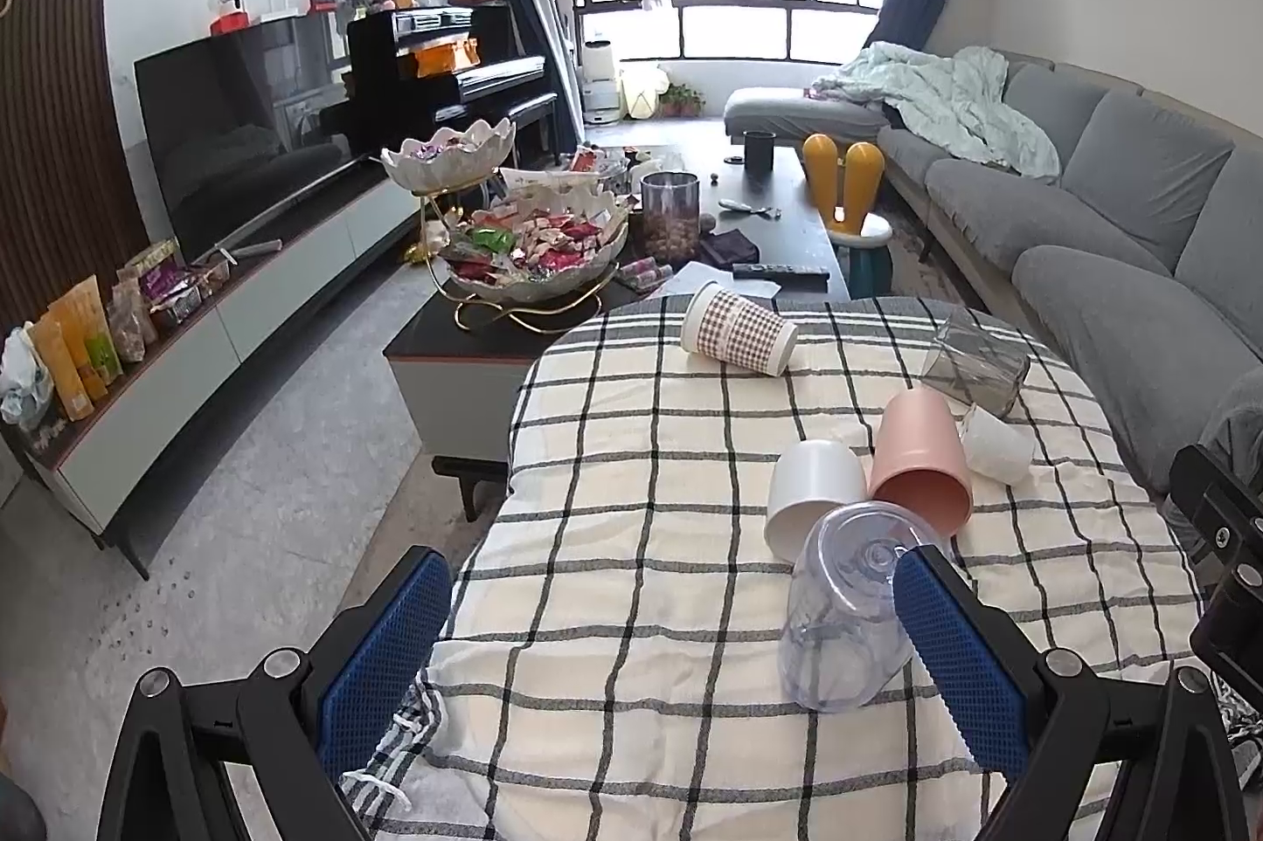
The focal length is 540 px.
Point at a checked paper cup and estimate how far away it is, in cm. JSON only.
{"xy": [740, 333], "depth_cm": 46.6}
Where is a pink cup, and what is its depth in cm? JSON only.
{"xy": [924, 457], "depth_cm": 31.3}
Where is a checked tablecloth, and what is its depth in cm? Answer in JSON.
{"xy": [644, 505], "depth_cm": 38.2}
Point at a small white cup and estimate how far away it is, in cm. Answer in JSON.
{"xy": [998, 442], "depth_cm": 35.9}
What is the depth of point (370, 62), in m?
1.740
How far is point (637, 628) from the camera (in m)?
0.305
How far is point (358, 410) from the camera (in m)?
1.259
